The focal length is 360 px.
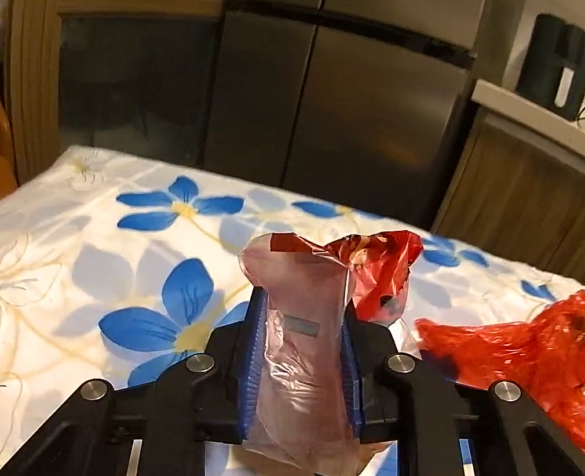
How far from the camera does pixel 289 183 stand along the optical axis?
940mm

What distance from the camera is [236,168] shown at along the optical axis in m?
1.058

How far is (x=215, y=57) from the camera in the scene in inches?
39.03

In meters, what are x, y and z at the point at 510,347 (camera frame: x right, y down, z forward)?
(0.117, 0.062, 0.158)

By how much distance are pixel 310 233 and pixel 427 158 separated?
507 millimetres

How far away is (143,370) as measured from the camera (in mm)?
146

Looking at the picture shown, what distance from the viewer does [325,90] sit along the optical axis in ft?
2.516

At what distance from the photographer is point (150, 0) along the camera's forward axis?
727 millimetres

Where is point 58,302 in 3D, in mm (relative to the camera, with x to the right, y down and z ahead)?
(-127, 37, 159)

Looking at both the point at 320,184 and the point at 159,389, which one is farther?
the point at 320,184

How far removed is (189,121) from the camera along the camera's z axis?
111.6 centimetres

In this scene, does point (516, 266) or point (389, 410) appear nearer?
point (389, 410)

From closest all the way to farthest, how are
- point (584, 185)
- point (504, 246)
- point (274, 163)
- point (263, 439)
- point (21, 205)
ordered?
point (263, 439), point (21, 205), point (584, 185), point (504, 246), point (274, 163)

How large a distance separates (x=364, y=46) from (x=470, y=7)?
250 millimetres

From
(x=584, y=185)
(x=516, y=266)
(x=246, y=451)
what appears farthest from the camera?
(x=584, y=185)

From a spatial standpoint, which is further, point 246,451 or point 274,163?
point 274,163

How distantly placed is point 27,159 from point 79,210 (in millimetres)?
703

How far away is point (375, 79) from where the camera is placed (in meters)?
0.682

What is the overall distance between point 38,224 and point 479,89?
0.802 metres

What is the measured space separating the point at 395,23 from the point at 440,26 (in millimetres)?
97

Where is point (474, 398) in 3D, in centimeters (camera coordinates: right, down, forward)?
(4.3, 3.9, 7.0)

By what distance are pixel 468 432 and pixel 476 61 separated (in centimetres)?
74.1

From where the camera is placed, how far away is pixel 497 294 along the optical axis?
10.18 inches
